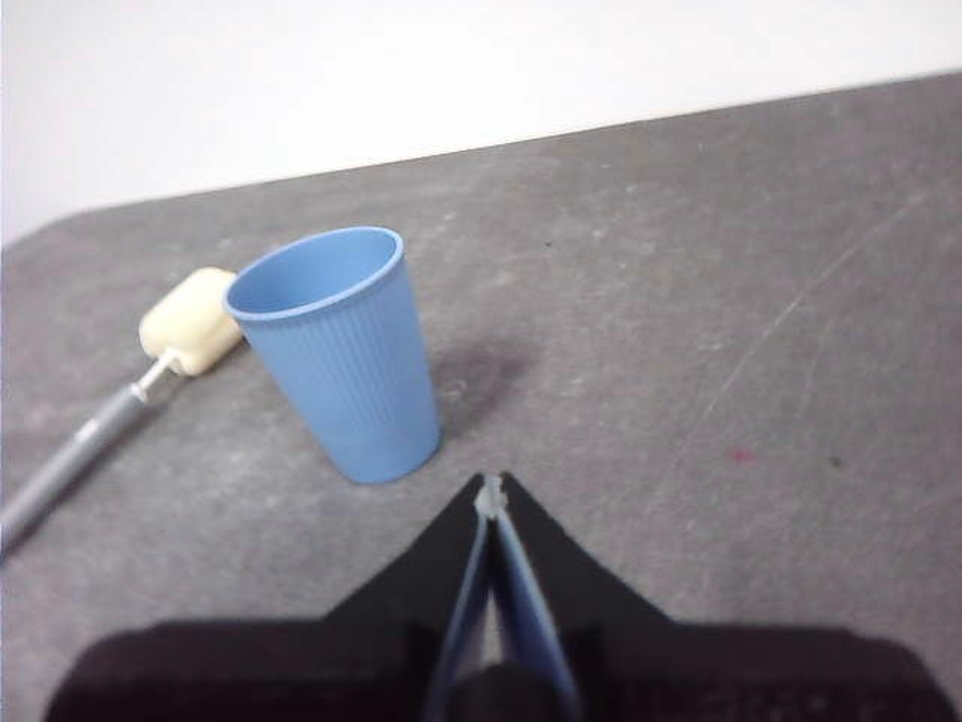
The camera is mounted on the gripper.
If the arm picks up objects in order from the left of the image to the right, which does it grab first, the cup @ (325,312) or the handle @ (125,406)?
the handle
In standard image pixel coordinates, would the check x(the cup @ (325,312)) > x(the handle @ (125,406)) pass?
yes
